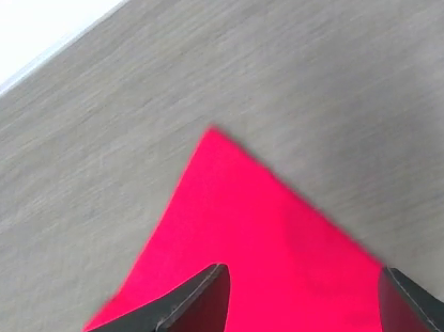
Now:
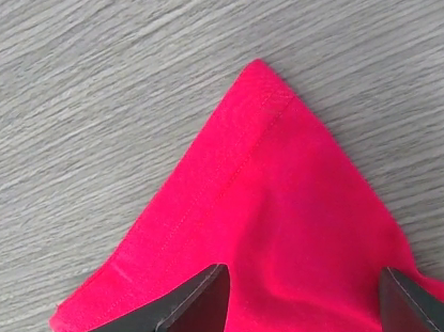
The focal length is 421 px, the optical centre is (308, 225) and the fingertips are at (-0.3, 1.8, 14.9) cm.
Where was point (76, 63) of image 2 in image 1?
[94, 139]
